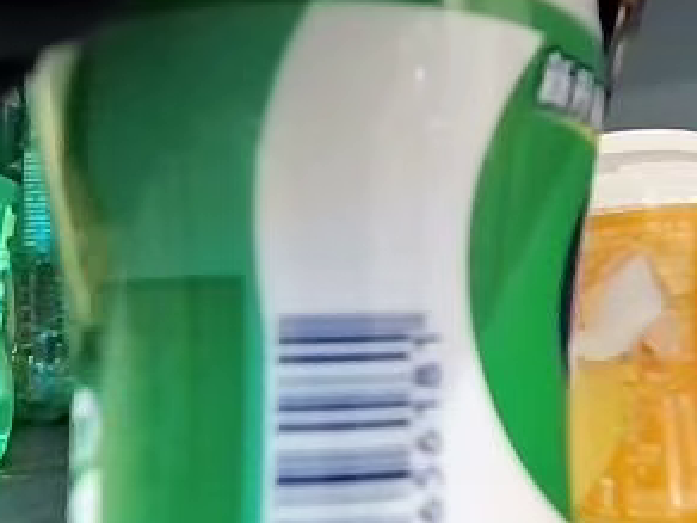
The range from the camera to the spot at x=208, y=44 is 5 centimetres.
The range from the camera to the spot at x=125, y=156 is 6 centimetres.
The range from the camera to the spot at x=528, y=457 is 6 centimetres.
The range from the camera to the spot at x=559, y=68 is 6 centimetres.
